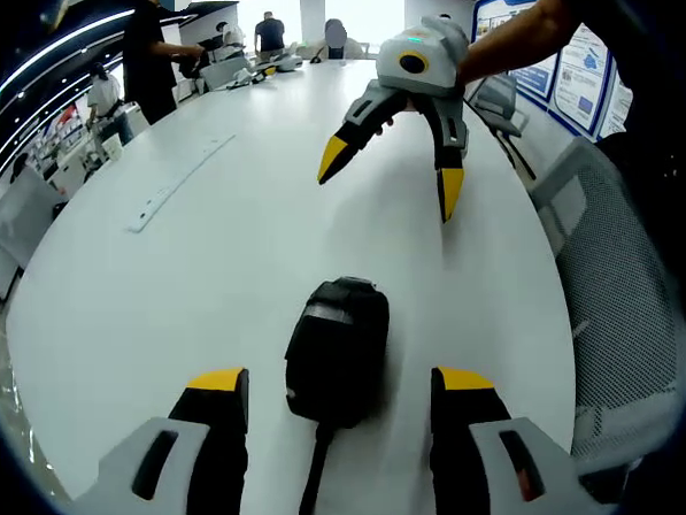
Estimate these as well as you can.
How far into the scene is the spot at pixel (407, 151), counting from the camera?

37.5 centimetres

how far is the tape measure located at (337, 347) from the spot at pixel (155, 168) in real life

55.1 centimetres

What is the Euclidean distance between the spot at pixel (217, 393) and the spot at pixel (449, 341)?

17.7 centimetres

In three-dimensional space, how far apart are the spot at pixel (274, 91) and the spot at pixel (295, 456)?

94.0 centimetres

If I'm looking through this camera, how far away is the tape measure located at (337, 347)?

10.1 centimetres

Compared to the spot at pixel (449, 341), how much farther from the lens is the spot at pixel (155, 168)?

20.4 centimetres

